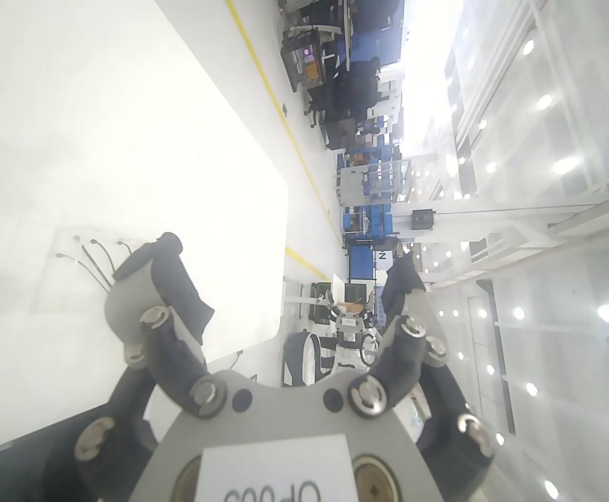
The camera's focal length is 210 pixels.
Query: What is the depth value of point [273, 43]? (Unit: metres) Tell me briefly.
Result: About 2.07m from the camera.
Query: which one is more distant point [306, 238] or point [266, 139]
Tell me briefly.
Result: Point [306, 238] sits farther back.
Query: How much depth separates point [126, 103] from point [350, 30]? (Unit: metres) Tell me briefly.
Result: About 1.39m further away.
